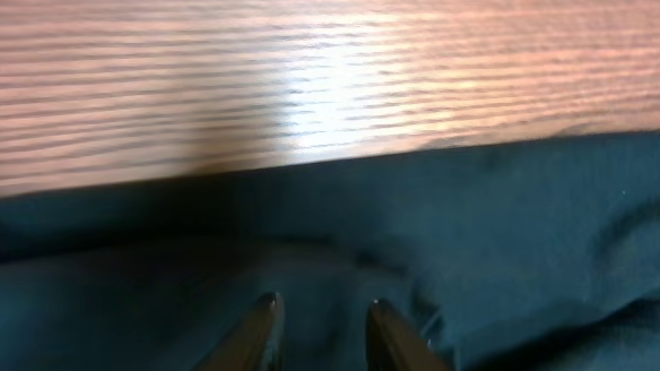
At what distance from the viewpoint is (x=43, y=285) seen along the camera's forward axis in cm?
12.8

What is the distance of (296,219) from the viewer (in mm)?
154

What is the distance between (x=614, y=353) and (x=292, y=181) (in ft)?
0.58

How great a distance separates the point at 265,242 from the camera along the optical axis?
0.488 ft

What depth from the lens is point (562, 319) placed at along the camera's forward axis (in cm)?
18.1

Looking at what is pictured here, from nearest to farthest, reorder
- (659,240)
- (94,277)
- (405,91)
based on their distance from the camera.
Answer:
(94,277) → (405,91) → (659,240)

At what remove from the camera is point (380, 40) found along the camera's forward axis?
0.509 ft

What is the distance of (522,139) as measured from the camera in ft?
0.57

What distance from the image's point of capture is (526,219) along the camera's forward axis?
172 mm

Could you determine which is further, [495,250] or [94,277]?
[495,250]

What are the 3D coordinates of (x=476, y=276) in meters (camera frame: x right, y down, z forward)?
(0.067, 0.042, 0.169)

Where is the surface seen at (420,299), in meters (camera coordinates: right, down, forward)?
(0.040, 0.051, 0.164)

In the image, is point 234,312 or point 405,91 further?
point 405,91

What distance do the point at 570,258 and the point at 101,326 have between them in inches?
8.01

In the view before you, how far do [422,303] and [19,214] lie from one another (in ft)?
0.54

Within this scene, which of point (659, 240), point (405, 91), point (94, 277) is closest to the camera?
point (94, 277)

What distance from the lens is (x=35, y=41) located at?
0.423 ft

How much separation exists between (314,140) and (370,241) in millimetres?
49

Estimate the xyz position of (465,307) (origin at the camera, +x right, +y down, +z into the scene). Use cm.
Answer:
(6.2, 5.6, 16.9)

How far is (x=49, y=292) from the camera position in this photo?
12.8 cm

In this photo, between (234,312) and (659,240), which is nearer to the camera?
(234,312)

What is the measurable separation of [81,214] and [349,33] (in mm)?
127

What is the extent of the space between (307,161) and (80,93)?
0.291 ft
